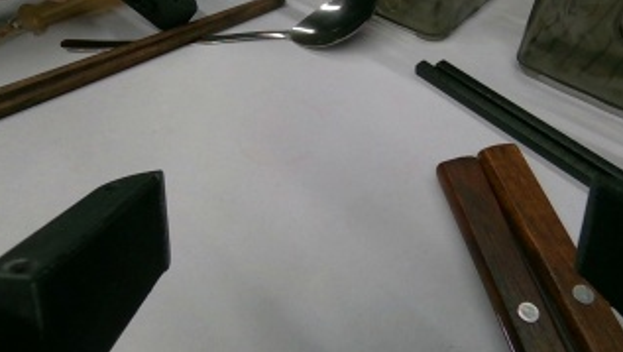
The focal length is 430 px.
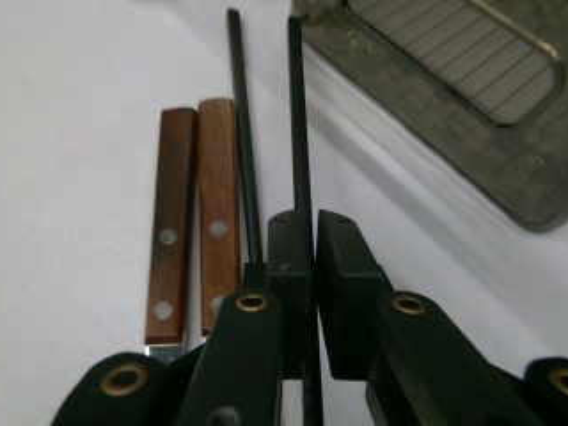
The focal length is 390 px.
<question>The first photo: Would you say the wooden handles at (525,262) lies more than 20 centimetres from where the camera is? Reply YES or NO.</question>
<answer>NO</answer>
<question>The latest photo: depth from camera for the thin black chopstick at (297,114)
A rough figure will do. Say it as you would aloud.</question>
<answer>sixteen centimetres</answer>
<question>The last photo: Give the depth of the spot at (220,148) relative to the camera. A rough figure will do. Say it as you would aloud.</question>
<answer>fifteen centimetres</answer>
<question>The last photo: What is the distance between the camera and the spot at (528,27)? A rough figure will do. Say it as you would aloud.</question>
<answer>eleven centimetres</answer>
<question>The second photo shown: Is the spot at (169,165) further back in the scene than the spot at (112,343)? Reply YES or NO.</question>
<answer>YES</answer>
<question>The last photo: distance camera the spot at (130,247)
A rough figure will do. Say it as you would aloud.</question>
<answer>fourteen centimetres</answer>
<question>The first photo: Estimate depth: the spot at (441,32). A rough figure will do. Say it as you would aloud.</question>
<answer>twenty-one centimetres</answer>
